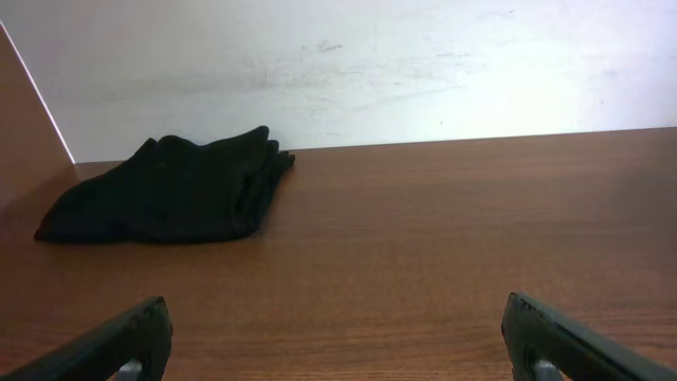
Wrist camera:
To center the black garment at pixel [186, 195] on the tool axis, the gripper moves 20.5 cm to the left and 13.4 cm down.
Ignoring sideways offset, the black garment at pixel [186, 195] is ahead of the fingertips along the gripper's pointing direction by 33.7 cm.
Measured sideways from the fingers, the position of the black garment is 20.5 cm to the left.
